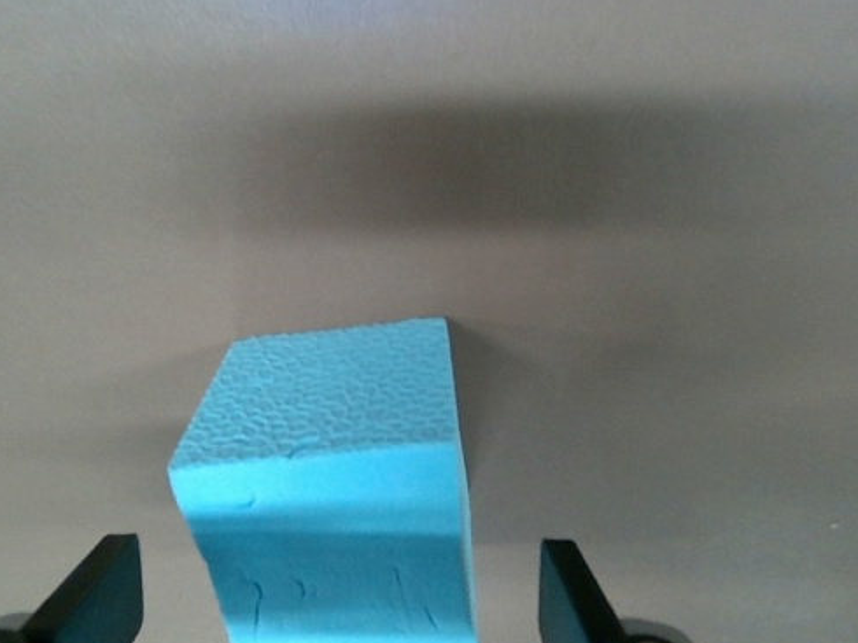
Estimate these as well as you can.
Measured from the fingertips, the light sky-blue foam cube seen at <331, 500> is 0.03 meters away.
